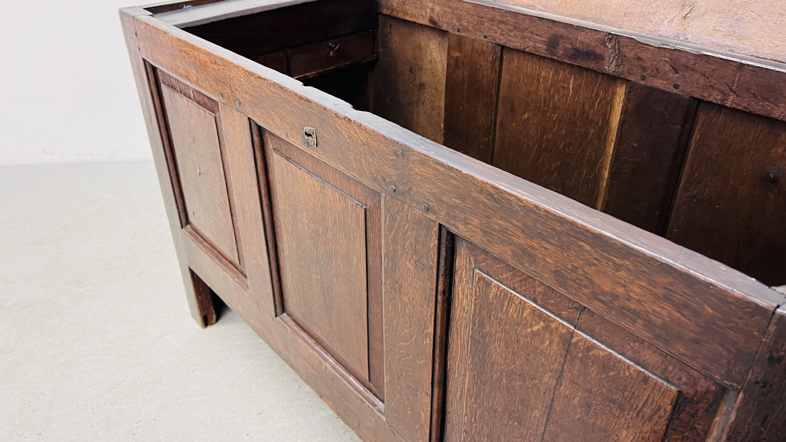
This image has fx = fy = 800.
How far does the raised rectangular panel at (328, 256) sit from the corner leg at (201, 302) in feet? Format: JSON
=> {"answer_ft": 2.2}
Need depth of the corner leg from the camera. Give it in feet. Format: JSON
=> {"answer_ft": 6.3}
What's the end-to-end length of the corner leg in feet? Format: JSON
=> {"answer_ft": 0.4}
